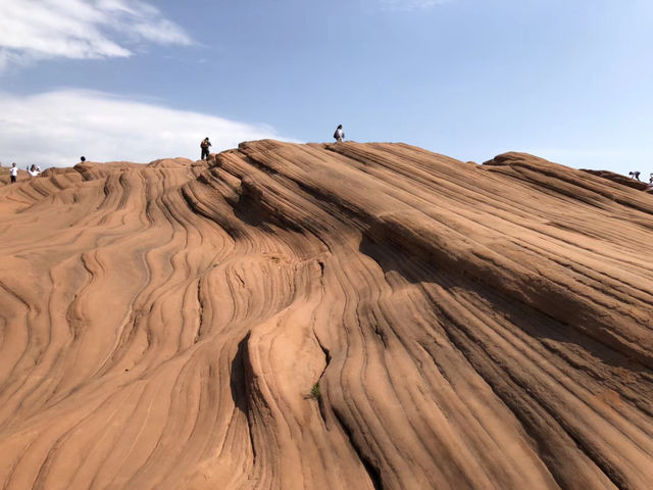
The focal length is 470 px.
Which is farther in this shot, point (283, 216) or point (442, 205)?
point (283, 216)

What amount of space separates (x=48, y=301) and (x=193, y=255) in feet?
13.2

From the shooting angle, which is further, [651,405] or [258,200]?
[258,200]

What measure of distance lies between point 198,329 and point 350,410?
16.0 feet

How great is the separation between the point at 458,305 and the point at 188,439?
15.6ft

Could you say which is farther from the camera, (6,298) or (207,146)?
(207,146)

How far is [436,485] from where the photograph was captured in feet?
17.7

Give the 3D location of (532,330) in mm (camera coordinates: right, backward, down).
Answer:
(2970, -6773, 1231)

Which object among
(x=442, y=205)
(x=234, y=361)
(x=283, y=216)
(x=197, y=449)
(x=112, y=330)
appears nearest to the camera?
(x=197, y=449)

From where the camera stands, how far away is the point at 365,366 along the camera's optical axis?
7.45m

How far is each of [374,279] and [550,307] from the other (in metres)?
4.33

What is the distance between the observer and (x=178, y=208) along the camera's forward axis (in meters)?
17.4

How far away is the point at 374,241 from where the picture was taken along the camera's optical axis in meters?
11.9

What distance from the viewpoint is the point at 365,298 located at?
9.79m

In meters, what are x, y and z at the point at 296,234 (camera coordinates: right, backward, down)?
(-0.91, -14.16, -0.32)

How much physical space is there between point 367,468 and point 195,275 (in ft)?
27.0

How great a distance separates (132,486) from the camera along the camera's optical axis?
5.73 m

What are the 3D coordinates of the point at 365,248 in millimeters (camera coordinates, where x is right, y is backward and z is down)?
(1005, -12000, 91)

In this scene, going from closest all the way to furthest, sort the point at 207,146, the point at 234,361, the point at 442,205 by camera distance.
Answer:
the point at 234,361, the point at 442,205, the point at 207,146

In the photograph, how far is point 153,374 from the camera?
8.37 m

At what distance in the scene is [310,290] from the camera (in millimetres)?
11250

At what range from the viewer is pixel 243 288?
11859 millimetres

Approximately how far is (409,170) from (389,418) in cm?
1031
